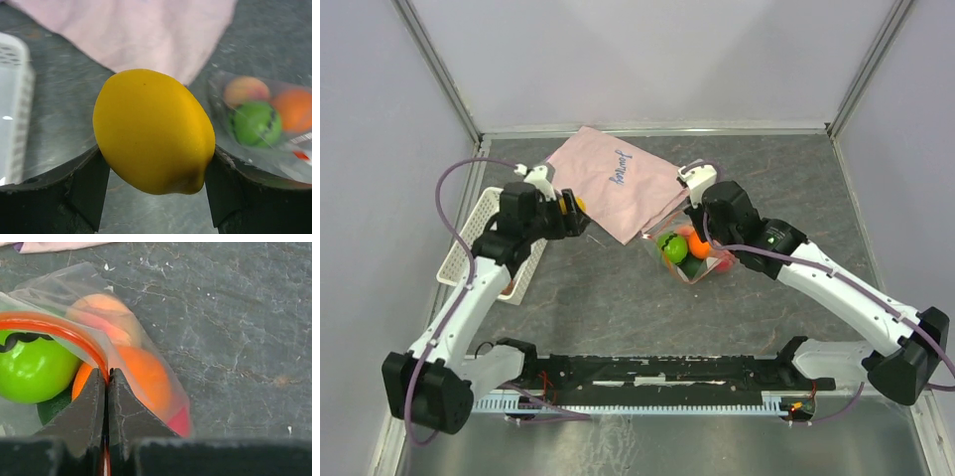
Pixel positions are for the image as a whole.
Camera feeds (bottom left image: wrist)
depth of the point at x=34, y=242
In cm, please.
Depth: 34.8 centimeters.
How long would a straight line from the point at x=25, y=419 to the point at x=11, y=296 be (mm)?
About 129 millimeters apart.
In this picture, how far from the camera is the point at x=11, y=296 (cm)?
About 34.6 centimeters.
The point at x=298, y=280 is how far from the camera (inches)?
About 17.8 inches.
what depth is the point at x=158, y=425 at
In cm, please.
It's about 8.9 centimeters away.
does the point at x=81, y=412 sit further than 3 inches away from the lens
yes
